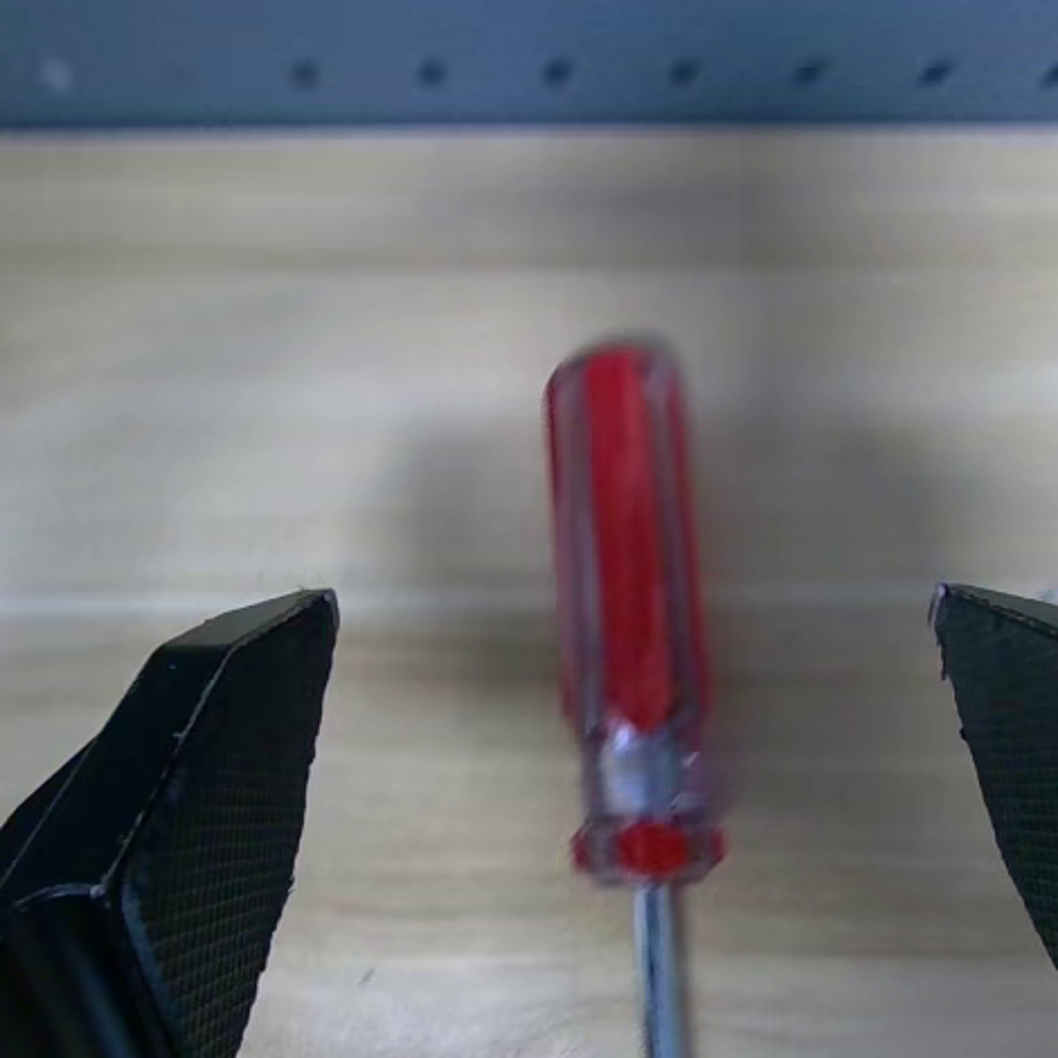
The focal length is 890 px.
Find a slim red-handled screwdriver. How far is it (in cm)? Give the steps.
Pixel: (633, 653)
Opposite edges: (568, 715), (704, 703)
Apparent span = √((704 − 568)² + (715 − 703)²) = 137 px
Real span ≈ 2.1 cm
Distance from the camera = focal length × real span ÷ apparent span = 890 × 2.1 ÷ 137 = 13.6 cm
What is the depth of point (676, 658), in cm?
13.6
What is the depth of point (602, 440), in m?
0.143
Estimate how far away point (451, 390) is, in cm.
16.1
